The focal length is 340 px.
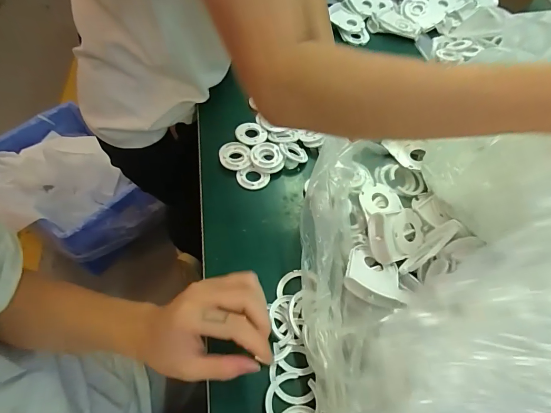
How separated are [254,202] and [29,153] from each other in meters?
1.112

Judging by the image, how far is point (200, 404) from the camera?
49.8 centimetres

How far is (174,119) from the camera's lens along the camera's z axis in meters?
0.540

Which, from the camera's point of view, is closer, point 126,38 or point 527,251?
point 527,251

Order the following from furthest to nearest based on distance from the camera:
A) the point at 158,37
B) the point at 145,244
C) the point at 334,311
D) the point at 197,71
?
the point at 145,244
the point at 197,71
the point at 158,37
the point at 334,311

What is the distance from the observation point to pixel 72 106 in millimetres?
1367

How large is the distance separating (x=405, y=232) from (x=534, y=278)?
0.189 meters

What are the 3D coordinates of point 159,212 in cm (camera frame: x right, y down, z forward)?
(-43.3, 2.1, 128.2)

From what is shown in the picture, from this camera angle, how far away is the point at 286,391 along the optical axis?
323 millimetres

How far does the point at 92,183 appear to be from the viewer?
124.0 centimetres

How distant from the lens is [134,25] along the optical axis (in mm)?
416

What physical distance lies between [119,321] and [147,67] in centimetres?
34.1

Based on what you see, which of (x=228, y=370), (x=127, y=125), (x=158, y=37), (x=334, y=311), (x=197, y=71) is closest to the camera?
(x=228, y=370)

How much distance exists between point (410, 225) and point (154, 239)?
3.566ft

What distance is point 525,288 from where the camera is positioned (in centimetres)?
22.3

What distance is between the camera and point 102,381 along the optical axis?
1.415 ft

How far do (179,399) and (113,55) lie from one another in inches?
19.83

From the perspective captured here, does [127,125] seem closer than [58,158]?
Yes

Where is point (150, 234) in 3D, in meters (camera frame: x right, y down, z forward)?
(-0.472, 0.105, 1.297)

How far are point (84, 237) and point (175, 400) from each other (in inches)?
30.41

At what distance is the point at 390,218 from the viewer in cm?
40.2

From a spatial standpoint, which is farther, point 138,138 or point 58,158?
point 58,158

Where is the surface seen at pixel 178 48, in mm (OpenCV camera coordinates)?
(-120, -196, 423)
